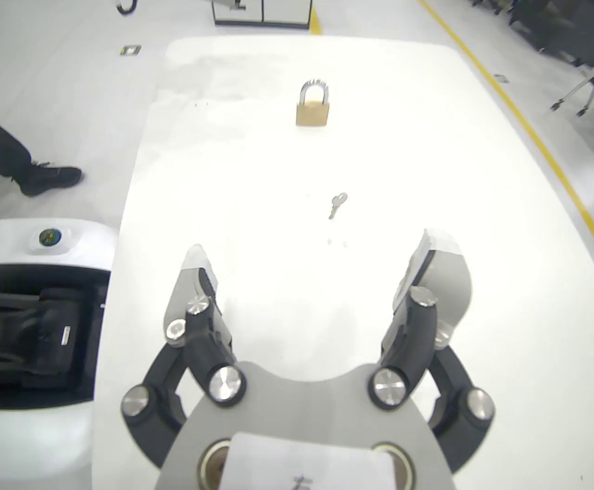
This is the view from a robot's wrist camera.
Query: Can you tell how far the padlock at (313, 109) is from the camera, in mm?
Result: About 301 mm from the camera.
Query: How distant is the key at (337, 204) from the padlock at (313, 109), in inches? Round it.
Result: Estimated: 6 in.
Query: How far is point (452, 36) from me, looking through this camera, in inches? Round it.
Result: The camera is 85 in from point (452, 36).
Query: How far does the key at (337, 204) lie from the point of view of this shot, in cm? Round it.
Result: Maybe 25 cm.
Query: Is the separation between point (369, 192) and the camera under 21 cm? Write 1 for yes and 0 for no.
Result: 0
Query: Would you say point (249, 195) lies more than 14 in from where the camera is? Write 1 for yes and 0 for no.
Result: 0
